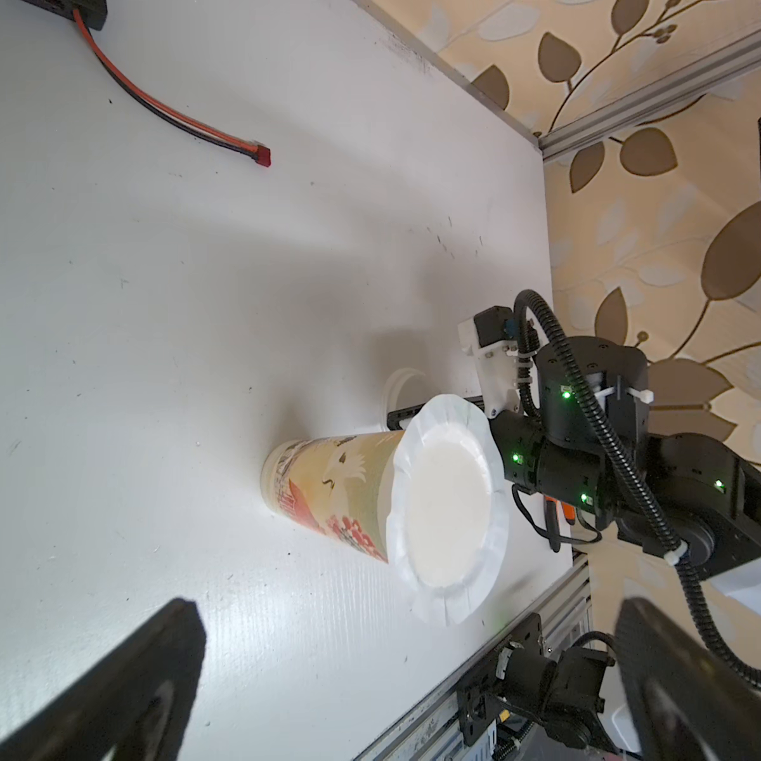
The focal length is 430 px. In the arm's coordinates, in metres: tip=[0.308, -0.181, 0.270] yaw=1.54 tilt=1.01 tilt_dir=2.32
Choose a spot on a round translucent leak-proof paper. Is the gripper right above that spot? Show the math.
Round translucent leak-proof paper: at (447, 521)
Spot straight below the gripper: (101, 515)
Offset right in the picture ≈ 0.123 m
Offset up in the picture ≈ -0.001 m
Picture right, in the arm's axes = (cos(yaw), sin(yaw)) = (cos(1.54), sin(1.54)) = (0.031, 1.000)
Picture up, in the arm's axes = (-sin(yaw), cos(yaw)) = (-1.000, 0.031)
Move = offset right × picture right + offset up × picture up = 0.123 × (0.031, 1.000) + (-0.001) × (-1.000, 0.031) = (0.005, 0.123) m
Target = tip + move = (0.308, -0.181) + (0.005, 0.123) = (0.313, -0.058) m
Length of the move = √(0.005² + 0.123²) = 0.123 m
Lined up (within 0.02 m)? 0.123 ≥ 0.02, so no
